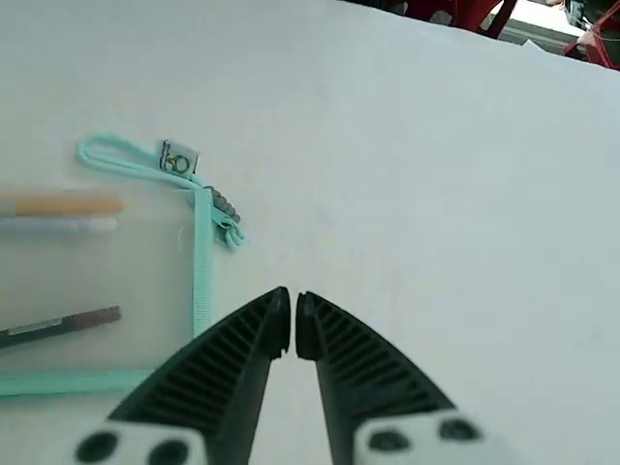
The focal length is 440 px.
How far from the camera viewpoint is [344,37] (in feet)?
1.396

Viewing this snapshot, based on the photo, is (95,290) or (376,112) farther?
(376,112)

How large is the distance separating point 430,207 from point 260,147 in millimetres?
151

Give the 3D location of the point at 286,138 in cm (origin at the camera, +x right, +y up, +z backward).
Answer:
(-2.9, 8.0, -36.6)

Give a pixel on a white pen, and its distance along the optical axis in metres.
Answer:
[58,224], 0.299 metres

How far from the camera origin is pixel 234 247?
31.8 centimetres

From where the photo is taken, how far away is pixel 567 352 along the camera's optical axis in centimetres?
34.7

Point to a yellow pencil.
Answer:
(68, 204)

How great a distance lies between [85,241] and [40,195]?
0.048m

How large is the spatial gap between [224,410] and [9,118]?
33.7 centimetres

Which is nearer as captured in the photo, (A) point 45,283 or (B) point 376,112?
(A) point 45,283

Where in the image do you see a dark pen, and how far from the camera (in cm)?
(63, 326), 27.2 cm

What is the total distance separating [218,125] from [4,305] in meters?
0.194

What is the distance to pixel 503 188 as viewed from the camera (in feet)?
1.301

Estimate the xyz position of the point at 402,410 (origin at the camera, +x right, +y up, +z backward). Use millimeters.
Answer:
(16, -34, -85)

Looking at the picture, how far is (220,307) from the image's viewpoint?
0.300m

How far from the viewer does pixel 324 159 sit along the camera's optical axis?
0.366 metres

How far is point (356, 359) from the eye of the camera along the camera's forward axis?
0.323ft

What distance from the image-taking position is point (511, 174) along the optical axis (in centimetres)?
40.5
